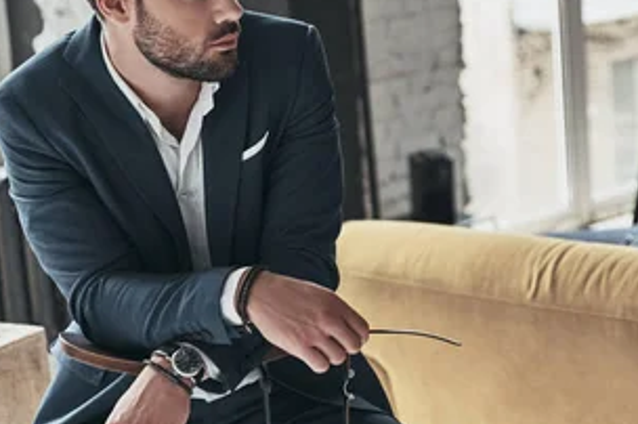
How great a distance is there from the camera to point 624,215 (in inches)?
271

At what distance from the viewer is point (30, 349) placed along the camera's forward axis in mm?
2975

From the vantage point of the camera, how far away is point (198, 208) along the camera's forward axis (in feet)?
7.40

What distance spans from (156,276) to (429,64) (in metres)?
3.61

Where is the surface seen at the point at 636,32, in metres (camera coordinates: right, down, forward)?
(1.42, -0.80, 7.04)

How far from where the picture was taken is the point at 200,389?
7.09ft

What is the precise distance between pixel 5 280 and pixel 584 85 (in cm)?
305

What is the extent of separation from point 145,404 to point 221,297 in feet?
0.55

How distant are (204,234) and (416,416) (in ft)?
3.22

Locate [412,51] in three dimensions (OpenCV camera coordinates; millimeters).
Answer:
(330, -568, 5575)

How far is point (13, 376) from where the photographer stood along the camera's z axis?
2.93m

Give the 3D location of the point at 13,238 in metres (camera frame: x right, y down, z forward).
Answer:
(-0.86, 0.07, 4.45)

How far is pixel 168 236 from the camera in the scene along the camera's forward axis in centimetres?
224

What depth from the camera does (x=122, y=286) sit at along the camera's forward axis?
2.13 meters

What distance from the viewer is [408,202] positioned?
18.3 ft

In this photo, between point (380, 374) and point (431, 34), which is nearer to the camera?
point (380, 374)

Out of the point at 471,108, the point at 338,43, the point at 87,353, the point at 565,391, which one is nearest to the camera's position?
the point at 87,353

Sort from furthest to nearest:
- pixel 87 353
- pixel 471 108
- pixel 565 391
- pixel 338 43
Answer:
pixel 471 108, pixel 338 43, pixel 565 391, pixel 87 353

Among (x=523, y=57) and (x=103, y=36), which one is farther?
(x=523, y=57)

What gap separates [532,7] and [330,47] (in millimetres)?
1659

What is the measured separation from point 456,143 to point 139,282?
3766mm

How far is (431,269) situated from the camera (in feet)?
9.54

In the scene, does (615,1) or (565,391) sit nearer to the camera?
(565,391)
